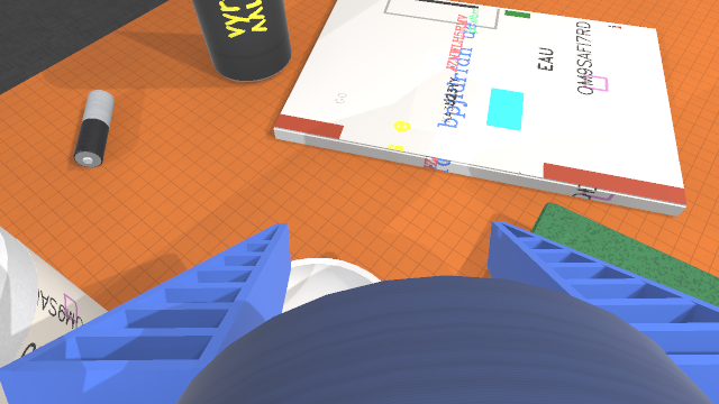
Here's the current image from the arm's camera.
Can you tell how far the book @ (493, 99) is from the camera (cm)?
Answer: I'd say 27.5 centimetres.
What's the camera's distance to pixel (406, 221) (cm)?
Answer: Roughly 23.7 centimetres from the viewpoint.
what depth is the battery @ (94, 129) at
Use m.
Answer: It's 0.258 metres away.
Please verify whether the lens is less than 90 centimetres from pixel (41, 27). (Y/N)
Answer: N.
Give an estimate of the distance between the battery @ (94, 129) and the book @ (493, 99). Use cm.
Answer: Close to 23.3 centimetres.
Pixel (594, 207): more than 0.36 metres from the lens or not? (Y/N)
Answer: N.
